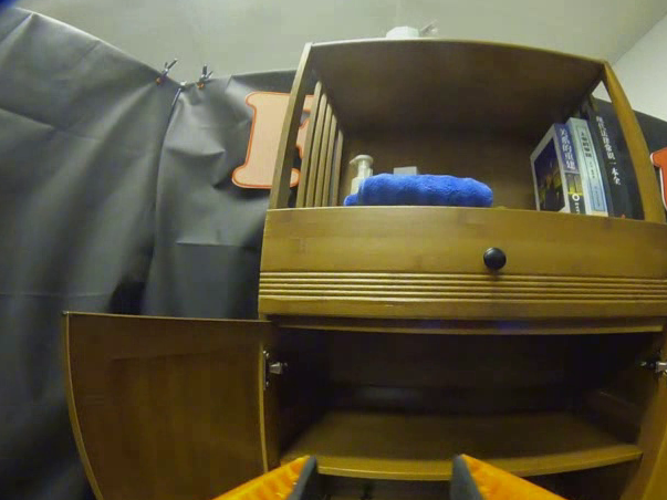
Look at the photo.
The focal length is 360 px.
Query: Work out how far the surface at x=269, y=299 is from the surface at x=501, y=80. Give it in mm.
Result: about 644 millimetres
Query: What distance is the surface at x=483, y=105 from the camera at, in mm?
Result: about 690 millimetres
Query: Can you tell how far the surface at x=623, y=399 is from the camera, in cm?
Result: about 35.9 centimetres
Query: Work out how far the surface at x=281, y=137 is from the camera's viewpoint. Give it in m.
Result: about 0.517 metres
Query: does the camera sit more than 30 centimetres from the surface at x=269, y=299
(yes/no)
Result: yes
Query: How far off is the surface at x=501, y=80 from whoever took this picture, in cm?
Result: about 59.1 centimetres
